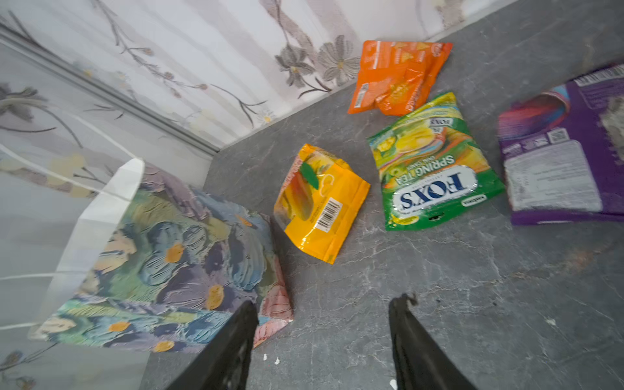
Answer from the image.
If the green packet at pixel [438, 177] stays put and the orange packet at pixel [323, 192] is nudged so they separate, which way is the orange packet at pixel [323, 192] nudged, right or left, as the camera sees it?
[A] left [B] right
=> [A]
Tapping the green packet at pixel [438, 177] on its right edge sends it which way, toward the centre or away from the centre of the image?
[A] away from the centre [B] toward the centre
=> [B]
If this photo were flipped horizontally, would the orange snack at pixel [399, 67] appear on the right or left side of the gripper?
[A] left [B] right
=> [A]
